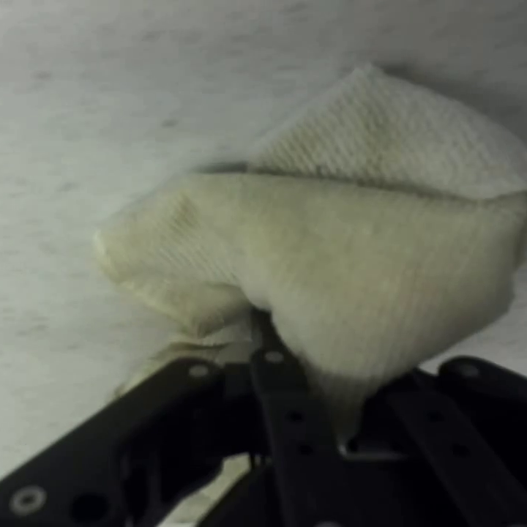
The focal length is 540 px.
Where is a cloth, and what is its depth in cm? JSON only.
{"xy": [367, 235], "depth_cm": 13.3}
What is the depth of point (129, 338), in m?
0.189
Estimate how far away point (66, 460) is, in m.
0.093
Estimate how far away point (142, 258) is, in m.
0.158
